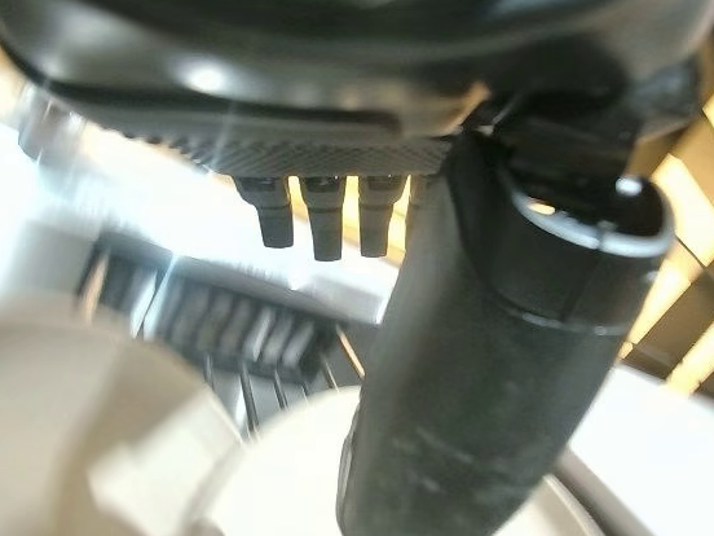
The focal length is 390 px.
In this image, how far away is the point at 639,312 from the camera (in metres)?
0.051

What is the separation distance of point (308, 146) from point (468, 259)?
3.2 cm

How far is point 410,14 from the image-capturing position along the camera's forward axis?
40mm

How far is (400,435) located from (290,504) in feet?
0.531

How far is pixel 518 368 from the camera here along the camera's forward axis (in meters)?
0.054

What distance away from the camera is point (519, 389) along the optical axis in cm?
5.6

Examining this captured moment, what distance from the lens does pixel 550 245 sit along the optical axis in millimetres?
47

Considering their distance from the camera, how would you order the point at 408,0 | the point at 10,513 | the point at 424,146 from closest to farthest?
the point at 408,0 → the point at 424,146 → the point at 10,513

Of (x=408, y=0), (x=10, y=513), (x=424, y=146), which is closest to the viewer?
(x=408, y=0)

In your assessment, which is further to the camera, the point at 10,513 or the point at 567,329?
the point at 10,513

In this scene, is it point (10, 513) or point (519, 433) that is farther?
point (10, 513)

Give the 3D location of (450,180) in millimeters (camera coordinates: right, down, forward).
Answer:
(13, -12, 55)

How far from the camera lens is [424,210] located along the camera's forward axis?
6.0 centimetres

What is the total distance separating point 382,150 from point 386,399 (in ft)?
0.142

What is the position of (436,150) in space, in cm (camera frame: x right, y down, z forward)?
(1.3, -1.9, 6.6)

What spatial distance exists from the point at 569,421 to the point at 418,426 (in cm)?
2.4

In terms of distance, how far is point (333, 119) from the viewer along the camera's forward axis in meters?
0.055

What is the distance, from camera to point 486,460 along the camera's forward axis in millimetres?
64

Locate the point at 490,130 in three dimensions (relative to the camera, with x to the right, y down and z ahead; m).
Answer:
(0.018, -0.018, 0.053)

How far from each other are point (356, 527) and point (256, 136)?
3.32 inches

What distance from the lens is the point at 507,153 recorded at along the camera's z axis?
5.1 cm
